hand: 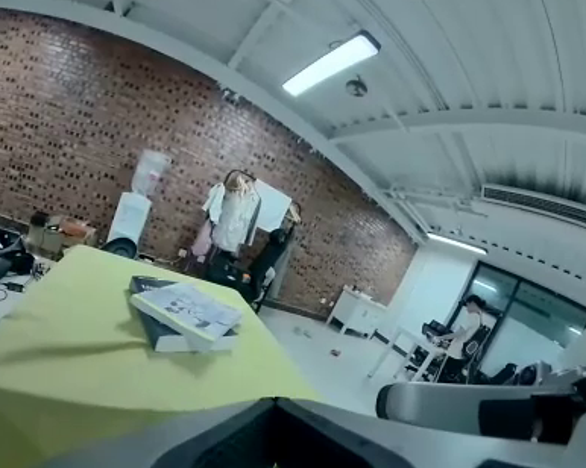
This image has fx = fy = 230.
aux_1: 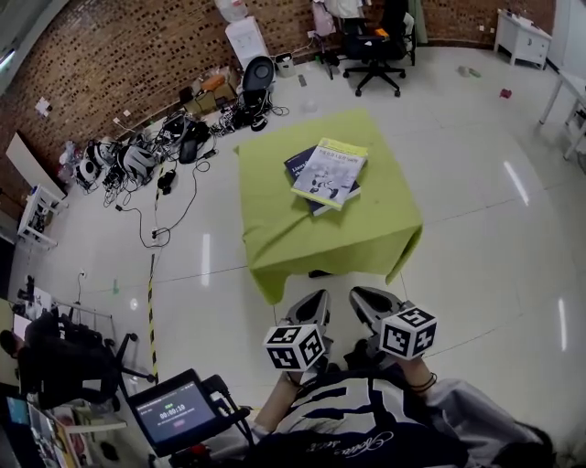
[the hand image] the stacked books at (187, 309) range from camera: 0.42 metres.
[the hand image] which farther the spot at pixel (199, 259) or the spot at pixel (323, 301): The spot at pixel (323, 301).
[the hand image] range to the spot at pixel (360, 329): 4.08 metres.
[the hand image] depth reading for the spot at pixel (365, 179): 4.02 metres.
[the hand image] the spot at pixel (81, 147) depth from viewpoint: 1.91 metres.
